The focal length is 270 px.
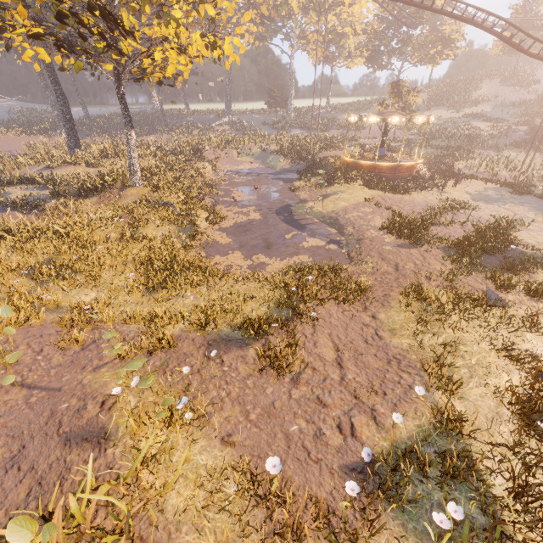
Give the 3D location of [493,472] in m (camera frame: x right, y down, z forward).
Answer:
(3.67, 3.32, 4.49)

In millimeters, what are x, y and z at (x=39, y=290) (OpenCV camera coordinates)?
(-8427, 693, 9859)

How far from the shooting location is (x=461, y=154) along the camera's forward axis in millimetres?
33562

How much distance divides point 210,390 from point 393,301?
644 centimetres

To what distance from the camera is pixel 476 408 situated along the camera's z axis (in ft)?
18.2

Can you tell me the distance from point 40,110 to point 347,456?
288 ft

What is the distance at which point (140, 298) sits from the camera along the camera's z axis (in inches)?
394

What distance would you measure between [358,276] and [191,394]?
23.6 feet

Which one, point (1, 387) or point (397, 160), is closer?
point (1, 387)

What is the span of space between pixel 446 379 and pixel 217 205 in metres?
16.2

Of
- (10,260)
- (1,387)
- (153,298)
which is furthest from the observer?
(10,260)

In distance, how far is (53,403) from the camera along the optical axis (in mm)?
6008

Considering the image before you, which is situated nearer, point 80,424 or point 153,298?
point 80,424

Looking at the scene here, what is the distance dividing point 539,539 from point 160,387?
6.73 meters

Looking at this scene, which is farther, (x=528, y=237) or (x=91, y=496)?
(x=528, y=237)

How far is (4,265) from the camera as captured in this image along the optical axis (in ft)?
35.3

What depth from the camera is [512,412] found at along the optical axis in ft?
17.4

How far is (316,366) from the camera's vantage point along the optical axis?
6.82 meters

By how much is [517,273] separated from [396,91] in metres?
37.3

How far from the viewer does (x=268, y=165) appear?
108 feet

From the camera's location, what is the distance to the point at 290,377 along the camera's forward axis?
648 centimetres

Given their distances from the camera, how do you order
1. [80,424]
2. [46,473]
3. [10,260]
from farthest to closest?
[10,260]
[80,424]
[46,473]

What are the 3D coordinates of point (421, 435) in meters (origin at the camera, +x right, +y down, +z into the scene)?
(2.85, 3.13, 5.17)
